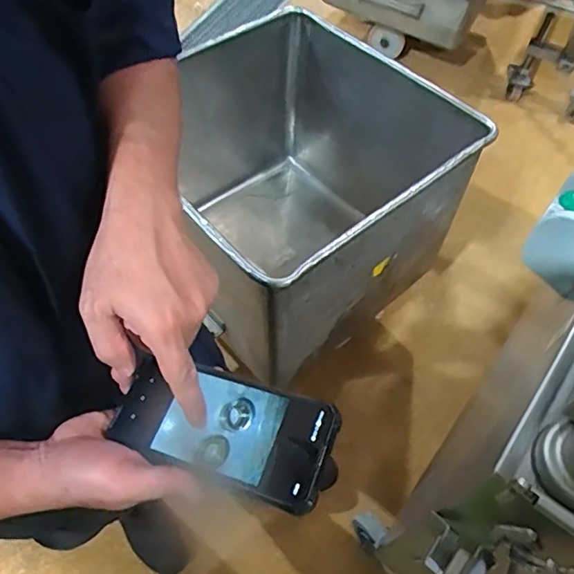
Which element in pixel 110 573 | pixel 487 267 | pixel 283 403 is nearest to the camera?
pixel 283 403

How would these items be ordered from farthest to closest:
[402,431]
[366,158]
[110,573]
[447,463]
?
[366,158] > [402,431] > [110,573] > [447,463]

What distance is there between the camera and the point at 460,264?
1.933m

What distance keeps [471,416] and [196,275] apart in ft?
3.180

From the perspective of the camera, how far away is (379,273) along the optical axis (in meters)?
1.228

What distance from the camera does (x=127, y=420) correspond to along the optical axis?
1.412 feet

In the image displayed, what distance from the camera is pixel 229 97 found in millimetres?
1608

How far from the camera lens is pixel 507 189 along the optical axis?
7.734 ft

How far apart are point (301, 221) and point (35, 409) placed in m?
1.501

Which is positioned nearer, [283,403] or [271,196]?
[283,403]

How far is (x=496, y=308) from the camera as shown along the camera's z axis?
5.902 feet

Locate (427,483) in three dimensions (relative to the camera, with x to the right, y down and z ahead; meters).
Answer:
(0.305, 0.429, 1.173)

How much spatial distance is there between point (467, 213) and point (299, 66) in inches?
41.56

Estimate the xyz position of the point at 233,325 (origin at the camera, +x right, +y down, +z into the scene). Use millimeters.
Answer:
(-137, 98, 1376)

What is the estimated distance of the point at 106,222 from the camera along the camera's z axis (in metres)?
0.391

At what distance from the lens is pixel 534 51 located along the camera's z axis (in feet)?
8.192

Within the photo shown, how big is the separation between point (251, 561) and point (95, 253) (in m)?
1.181

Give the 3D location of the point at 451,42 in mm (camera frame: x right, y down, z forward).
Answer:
(765, -1133, 2496)

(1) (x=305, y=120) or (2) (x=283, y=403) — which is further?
(1) (x=305, y=120)

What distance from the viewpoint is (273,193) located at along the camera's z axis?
1947 millimetres

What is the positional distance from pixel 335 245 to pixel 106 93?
0.600 meters

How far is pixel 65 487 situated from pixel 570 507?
467 mm

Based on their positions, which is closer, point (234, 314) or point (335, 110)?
point (234, 314)
